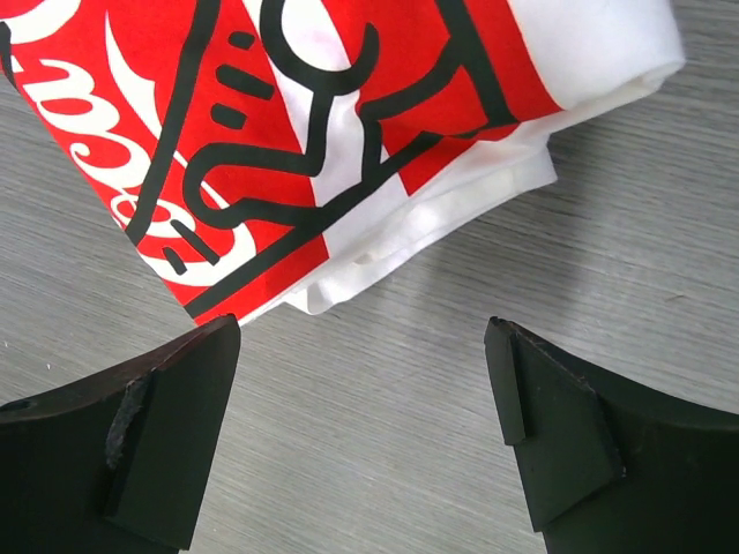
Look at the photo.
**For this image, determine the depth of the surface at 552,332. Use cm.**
~18.1 centimeters.

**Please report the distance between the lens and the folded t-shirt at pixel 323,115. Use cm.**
~15.2 centimeters.

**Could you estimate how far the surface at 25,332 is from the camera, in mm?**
~277 millimeters.

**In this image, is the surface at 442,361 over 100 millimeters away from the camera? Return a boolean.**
True

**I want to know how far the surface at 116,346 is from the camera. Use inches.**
~10.1 inches.

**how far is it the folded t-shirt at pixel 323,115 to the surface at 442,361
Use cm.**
~11.3 centimeters.

